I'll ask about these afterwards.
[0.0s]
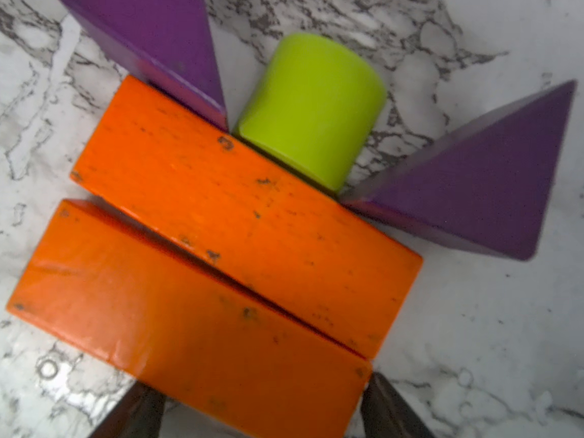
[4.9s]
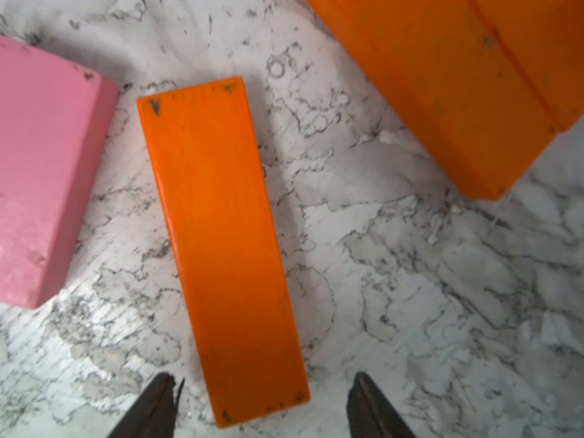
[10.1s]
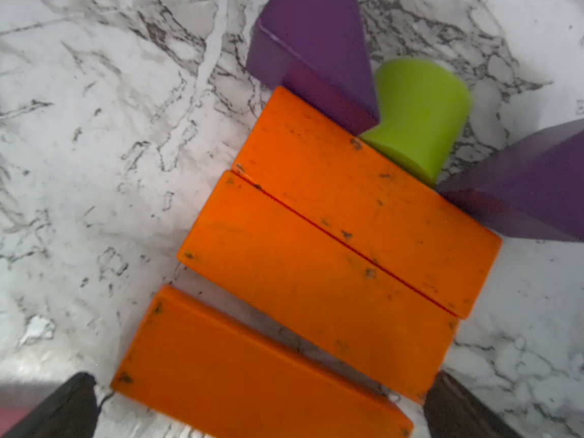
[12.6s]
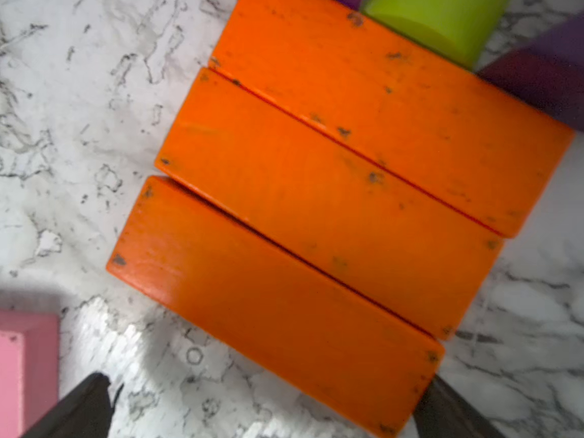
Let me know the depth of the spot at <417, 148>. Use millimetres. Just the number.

88

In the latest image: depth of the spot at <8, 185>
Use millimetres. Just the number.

106

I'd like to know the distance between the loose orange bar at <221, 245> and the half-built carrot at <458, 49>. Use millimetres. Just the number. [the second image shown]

85

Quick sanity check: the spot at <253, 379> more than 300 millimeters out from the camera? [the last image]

no

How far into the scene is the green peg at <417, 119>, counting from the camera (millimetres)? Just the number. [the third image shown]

111

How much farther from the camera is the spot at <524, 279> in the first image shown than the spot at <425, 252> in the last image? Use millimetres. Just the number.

24

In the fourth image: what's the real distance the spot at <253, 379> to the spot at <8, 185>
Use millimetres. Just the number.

100

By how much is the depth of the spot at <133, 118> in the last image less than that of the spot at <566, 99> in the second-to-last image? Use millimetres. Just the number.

40

